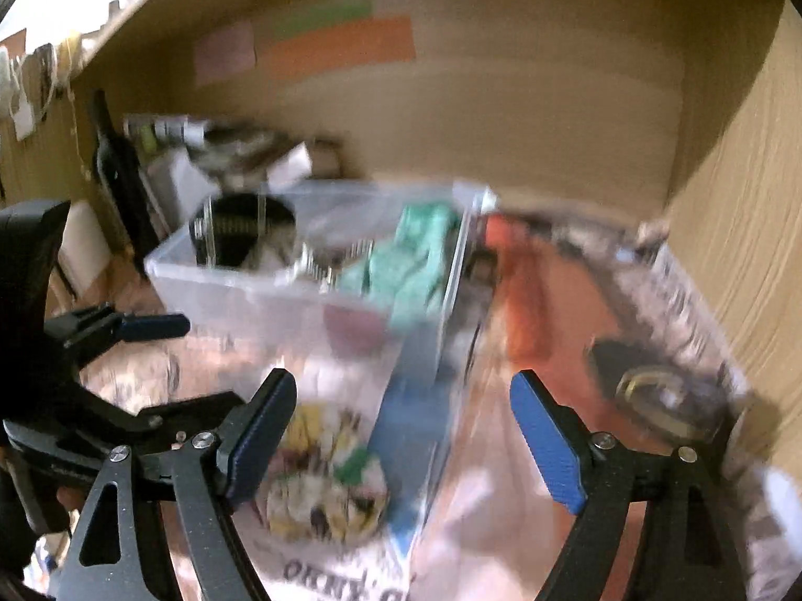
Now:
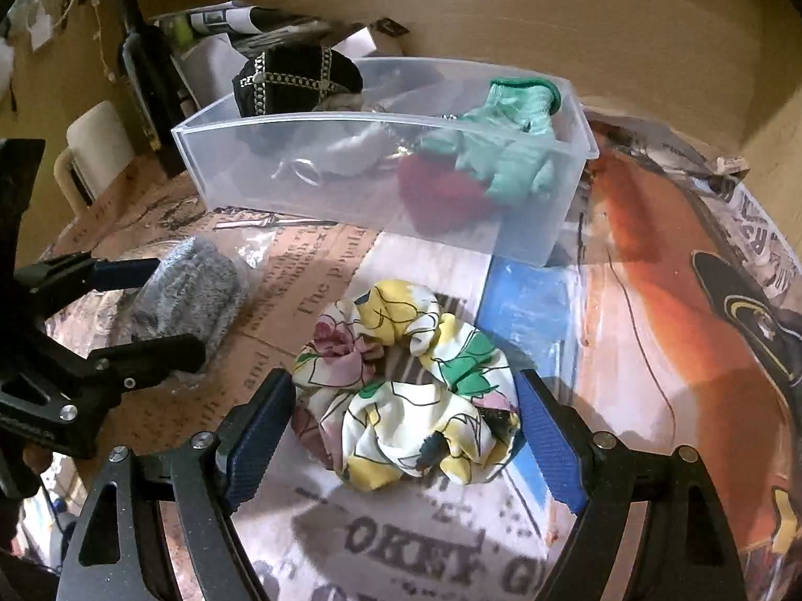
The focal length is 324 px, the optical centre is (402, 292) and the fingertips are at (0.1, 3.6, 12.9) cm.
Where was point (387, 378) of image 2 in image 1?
[308, 471]
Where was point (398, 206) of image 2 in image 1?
[322, 333]
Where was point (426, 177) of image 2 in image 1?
[342, 311]
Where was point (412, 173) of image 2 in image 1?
[332, 308]
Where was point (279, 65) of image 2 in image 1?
[224, 210]
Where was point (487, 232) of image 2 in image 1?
[391, 354]
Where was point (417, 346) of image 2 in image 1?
[323, 453]
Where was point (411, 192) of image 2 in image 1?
[331, 323]
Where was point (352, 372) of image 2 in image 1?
[278, 465]
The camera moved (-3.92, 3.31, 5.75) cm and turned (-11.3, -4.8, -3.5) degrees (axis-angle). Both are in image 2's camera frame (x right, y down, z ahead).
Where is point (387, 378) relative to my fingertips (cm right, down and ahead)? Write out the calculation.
Same point in image 1: (308, 471)
Lens distortion: too large to triangulate
Estimated depth ≈ 12.5 cm
Right of the camera = (x − centre x) × depth ÷ focal length = (387 − 402) × 12.5 ÷ 324 = -0.6 cm
Down from the camera = (y − centre y) × depth ÷ focal length = (378 − 292) × 12.5 ÷ 324 = 3.3 cm
From the fingertips = (right, down, depth) − fingertips = (-0.6, 3.3, 12.5) − (0.1, 3.6, 12.9) = (-0.7, -0.3, -0.4) cm
Between the fingers? yes
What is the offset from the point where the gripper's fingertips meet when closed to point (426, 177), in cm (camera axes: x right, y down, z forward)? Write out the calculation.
Same point in image 1: (342, 311)
Lens distortion: too large to triangulate
Estimated depth ≈ 14.5 cm
Right of the camera ≈ 1.1 cm
Down from the camera ≈ -5.4 cm
From the fingertips = (right, down, depth) − fingertips = (1.1, -5.4, 14.5) − (0.1, 3.6, 12.9) = (1.0, -9.0, 1.6) cm
Between the fingers? no
